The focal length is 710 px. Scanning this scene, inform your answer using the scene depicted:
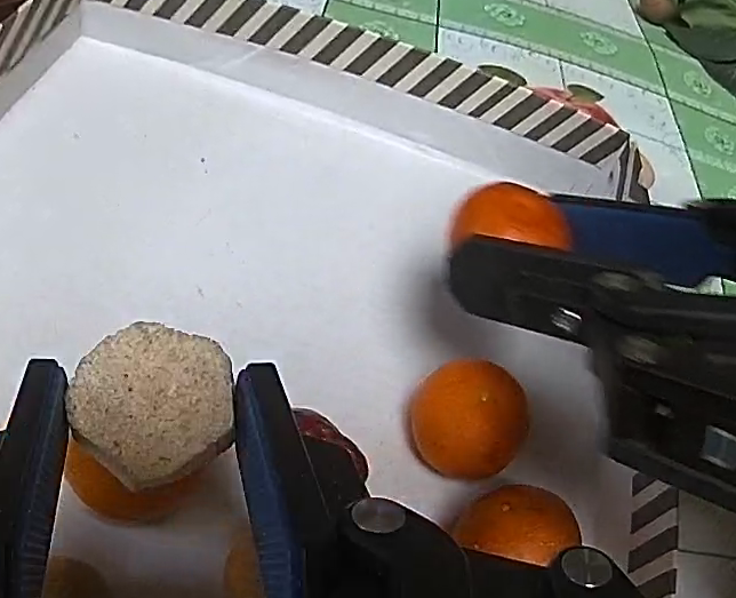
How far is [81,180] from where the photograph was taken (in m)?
0.209

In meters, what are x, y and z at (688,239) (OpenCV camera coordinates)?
(0.082, -0.012, 0.164)

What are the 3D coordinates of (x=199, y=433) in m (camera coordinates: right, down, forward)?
(-0.026, 0.022, 0.110)

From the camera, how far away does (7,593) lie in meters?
0.067

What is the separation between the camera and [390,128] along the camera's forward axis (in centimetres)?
26.1

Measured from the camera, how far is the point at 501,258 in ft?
0.518

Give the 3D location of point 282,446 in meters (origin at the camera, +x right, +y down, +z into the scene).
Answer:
(-0.012, 0.021, 0.100)

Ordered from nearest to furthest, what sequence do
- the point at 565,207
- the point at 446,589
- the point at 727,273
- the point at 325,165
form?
the point at 446,589 → the point at 727,273 → the point at 565,207 → the point at 325,165

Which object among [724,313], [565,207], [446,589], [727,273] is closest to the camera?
[446,589]

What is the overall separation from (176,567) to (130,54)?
19.6 cm

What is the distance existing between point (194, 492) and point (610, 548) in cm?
11.1

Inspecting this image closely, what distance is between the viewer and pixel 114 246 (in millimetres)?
198

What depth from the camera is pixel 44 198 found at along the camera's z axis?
7.88 inches

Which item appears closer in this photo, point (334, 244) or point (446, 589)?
point (446, 589)

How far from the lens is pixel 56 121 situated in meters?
0.221

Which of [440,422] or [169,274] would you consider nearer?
[440,422]

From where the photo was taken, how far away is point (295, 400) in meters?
0.186

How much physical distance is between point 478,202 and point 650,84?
0.246m

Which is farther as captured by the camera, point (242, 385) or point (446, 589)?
point (242, 385)

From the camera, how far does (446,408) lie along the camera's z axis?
0.173 meters

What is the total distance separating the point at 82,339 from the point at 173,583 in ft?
0.233

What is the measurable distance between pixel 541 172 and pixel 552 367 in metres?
0.083

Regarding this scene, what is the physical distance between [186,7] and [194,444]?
0.622ft
